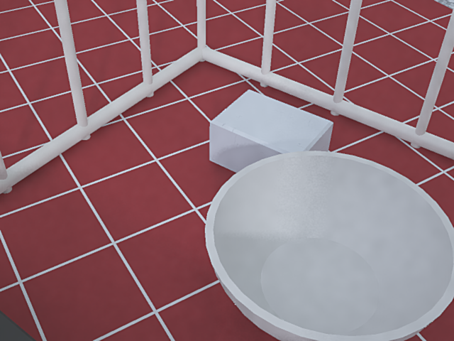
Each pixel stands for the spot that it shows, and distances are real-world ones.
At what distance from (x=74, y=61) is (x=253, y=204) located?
11.0 centimetres

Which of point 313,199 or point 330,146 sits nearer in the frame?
point 313,199

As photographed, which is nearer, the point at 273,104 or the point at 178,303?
the point at 178,303

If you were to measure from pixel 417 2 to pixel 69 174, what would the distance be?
0.30 metres

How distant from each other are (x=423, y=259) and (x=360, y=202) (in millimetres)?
36

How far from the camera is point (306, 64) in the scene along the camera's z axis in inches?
13.96

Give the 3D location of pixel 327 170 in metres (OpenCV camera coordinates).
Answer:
(0.043, 0.000, 0.236)

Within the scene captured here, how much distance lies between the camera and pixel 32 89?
1.066 ft

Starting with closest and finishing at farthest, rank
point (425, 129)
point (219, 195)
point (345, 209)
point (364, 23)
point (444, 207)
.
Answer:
point (219, 195), point (345, 209), point (444, 207), point (425, 129), point (364, 23)

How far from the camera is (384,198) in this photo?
230mm

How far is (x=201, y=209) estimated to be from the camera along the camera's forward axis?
0.839 ft

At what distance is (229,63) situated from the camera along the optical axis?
0.34 meters

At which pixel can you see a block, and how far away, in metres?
(264,131), 0.257 metres

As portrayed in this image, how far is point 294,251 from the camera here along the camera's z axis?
9.16 inches

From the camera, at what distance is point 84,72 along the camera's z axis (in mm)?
340

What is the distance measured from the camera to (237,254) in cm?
21.9

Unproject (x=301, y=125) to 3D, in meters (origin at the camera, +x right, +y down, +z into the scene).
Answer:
(0.035, -0.021, 0.262)

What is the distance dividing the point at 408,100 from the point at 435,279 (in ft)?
0.51
